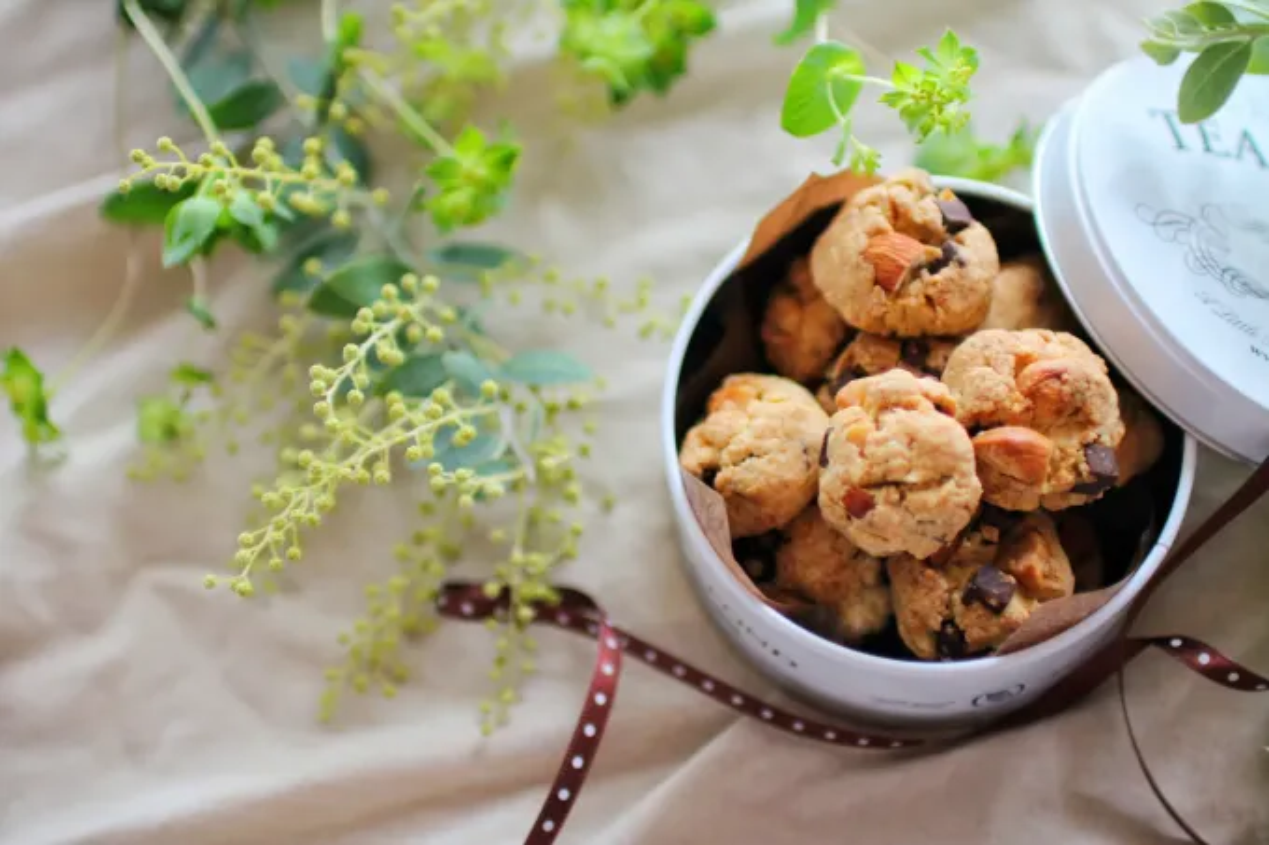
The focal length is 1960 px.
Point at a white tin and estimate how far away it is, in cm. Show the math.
Position in the image: (859, 668)
Edges: (669, 485), (1057, 679)
Span in pixels = √((1057 − 669)² + (679 − 485)²) = 434 px
Physical span ≈ 11.1 cm
Distance from the camera = focal length × physical span / span in pixels = 1960 × 11.1 / 434 = 50.1 cm
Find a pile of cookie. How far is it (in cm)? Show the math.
Position in the image: (919, 431)
Edges: (892, 178), (945, 659)
Span in pixels = √((945 − 892)² + (659 − 178)²) = 484 px
Physical span ≈ 12.1 cm
Distance from the camera = focal length × physical span / span in pixels = 1960 × 12.1 / 484 = 49.0 cm
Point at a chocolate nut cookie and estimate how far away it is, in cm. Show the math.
Position in the image: (1036, 416)
Edges: (986, 331), (1087, 500)
Span in pixels = √((1087 − 986)² + (500 − 331)²) = 197 px
Physical span ≈ 4.8 cm
Distance from the camera = focal length × physical span / span in pixels = 1960 × 4.8 / 197 = 47.8 cm
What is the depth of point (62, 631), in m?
0.571
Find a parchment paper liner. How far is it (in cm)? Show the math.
Position in the image: (747, 355)
Edges: (721, 288), (1135, 567)
Span in pixels = √((1135 − 721)² + (567 − 288)²) = 499 px
Physical span ≈ 13.5 cm
Distance from the camera = focal length × physical span / span in pixels = 1960 × 13.5 / 499 = 53.0 cm
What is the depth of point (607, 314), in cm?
59.6
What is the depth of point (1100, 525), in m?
0.525
